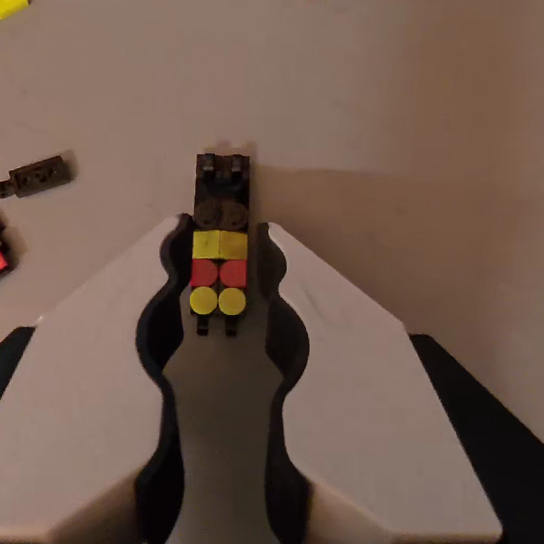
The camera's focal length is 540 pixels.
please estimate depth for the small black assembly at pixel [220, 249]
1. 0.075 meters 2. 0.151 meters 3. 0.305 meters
2.
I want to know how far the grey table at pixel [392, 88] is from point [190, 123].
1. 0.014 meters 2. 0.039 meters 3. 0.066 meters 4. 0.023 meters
3.
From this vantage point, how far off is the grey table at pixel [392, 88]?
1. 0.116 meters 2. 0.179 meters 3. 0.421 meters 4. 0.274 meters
2.
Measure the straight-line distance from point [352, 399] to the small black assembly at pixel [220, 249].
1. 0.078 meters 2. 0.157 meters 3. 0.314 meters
1.
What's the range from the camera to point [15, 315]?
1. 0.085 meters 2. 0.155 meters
2.
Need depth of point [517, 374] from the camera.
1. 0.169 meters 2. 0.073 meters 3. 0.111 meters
1.
